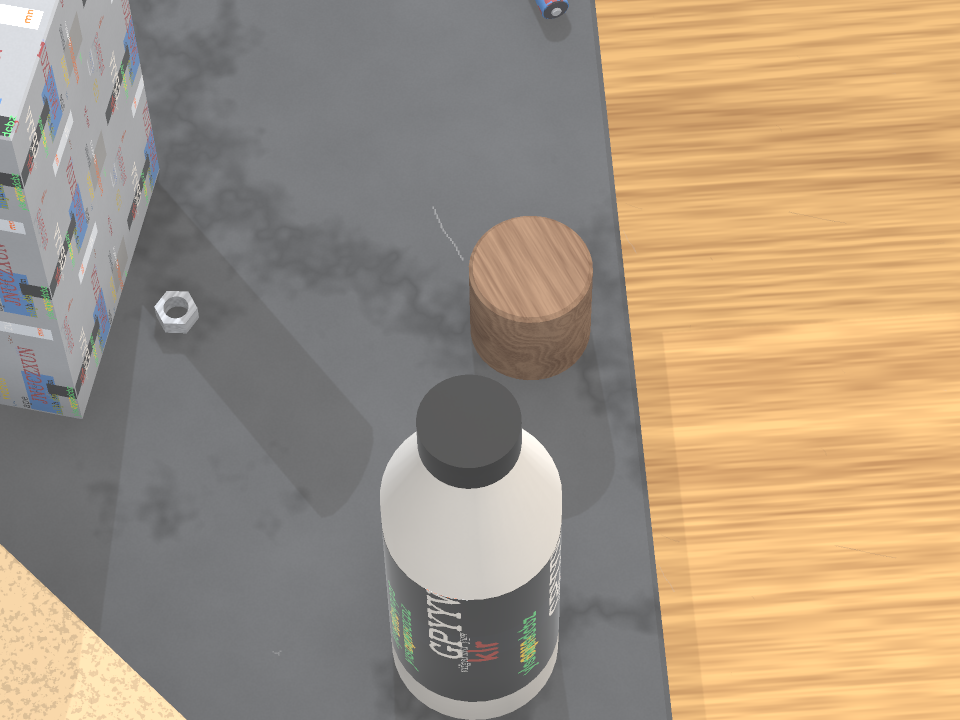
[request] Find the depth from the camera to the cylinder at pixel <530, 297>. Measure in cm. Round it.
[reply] 106 cm
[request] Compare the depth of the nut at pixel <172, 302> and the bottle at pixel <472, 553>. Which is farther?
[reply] the nut
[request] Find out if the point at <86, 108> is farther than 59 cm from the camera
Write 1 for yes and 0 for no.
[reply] 1
